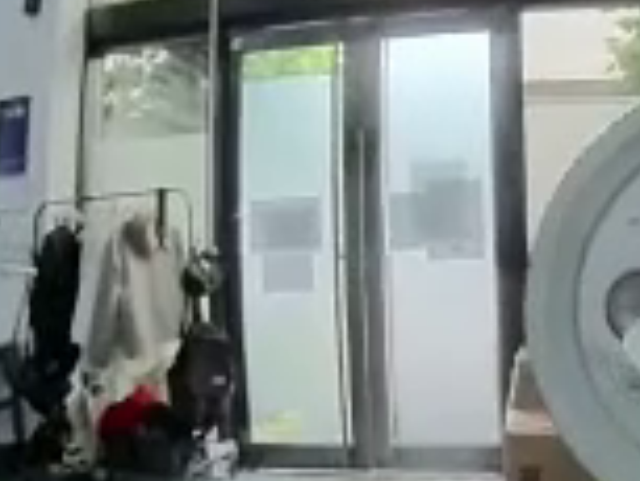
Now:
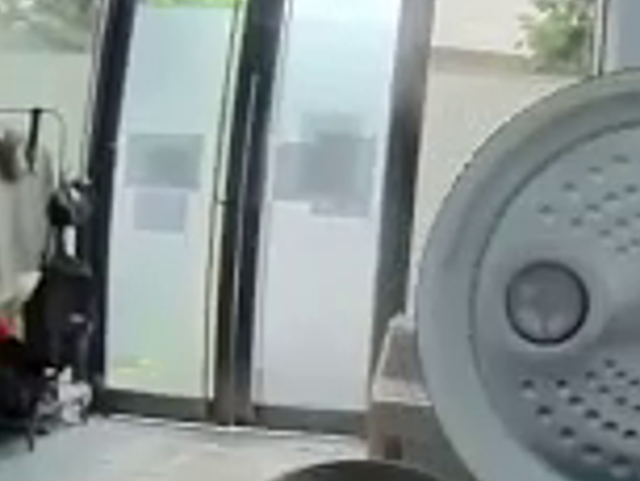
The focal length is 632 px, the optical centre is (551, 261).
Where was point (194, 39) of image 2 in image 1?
[299, 107]
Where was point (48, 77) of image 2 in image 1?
[167, 158]
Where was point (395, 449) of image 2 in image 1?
[531, 476]
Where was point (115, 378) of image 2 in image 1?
[260, 434]
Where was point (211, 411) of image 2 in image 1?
[352, 457]
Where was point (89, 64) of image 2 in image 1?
[204, 142]
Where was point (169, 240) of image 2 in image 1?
[298, 298]
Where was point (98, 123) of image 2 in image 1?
[219, 196]
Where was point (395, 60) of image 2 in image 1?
[491, 101]
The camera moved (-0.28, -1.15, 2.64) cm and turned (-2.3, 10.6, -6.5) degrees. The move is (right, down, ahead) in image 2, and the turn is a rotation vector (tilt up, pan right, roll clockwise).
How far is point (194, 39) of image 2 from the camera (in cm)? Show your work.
Match in image 1: (299, 107)
Lens distortion: too large to triangulate
Depth ~ 326.2 cm
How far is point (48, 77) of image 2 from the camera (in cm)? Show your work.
Match in image 1: (167, 158)
Lens distortion: too large to triangulate
Depth ~ 315.5 cm
